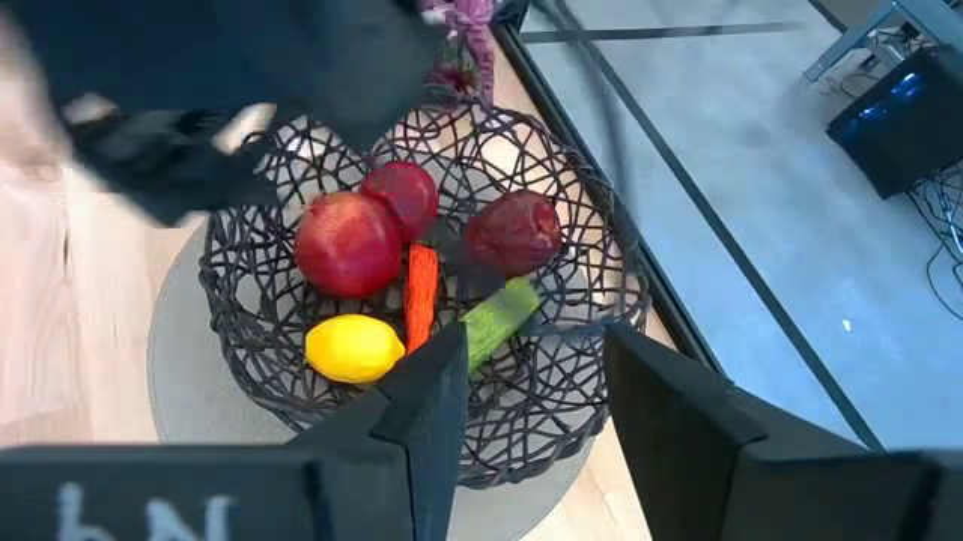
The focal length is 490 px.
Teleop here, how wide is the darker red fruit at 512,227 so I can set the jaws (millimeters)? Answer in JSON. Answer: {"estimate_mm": 89}
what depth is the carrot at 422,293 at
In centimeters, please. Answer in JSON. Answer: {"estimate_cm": 39.3}
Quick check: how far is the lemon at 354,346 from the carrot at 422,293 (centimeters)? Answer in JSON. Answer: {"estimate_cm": 7.1}
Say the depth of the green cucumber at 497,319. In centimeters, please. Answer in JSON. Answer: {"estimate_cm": 39.3}
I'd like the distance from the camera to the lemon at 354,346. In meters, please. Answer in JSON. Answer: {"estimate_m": 0.349}
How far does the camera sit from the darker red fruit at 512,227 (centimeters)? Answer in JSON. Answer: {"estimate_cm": 40.0}
